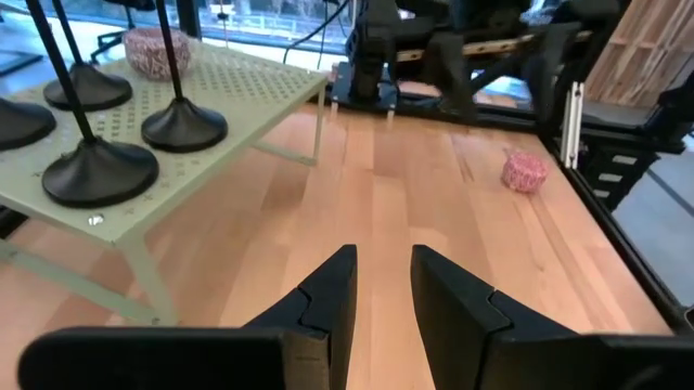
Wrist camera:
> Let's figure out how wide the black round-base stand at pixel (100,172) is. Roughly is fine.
0.05 metres.
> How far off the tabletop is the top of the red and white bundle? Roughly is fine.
0.04 metres.
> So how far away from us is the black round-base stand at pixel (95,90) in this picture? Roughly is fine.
0.32 metres.
